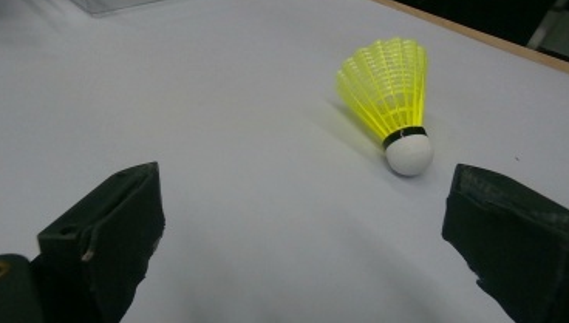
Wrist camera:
Can you tell how far the shuttlecock at [391, 93] is from the camera?
Answer: 213 millimeters
Let me know the depth of the spot at pixel [399, 302].
Answer: 155 millimeters
Is the spot at pixel [48, 88] less than 400 millimeters out from the lens? Answer yes or no.
Answer: Yes
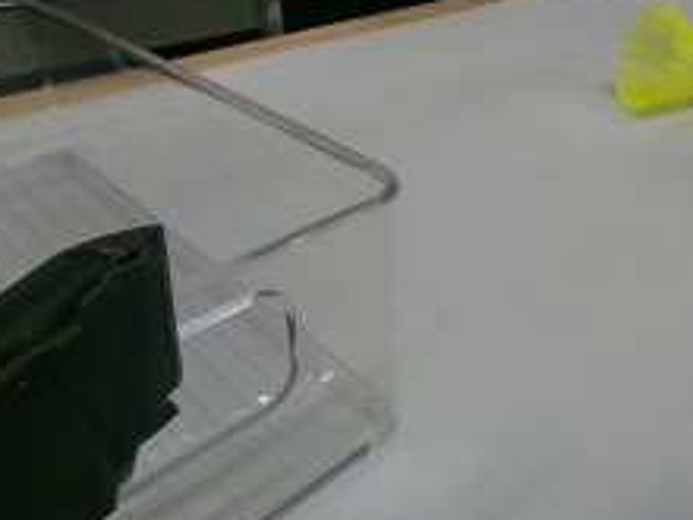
Can you tell how far the shuttlecock at [675, 58] is from the camera?
Answer: 363 millimeters
Let me know the depth of the tray at [300, 152].
Answer: 182 millimeters
Is the spot at pixel [354, 4] less than 5000 millimeters out from the lens? Answer yes or no.
Answer: Yes
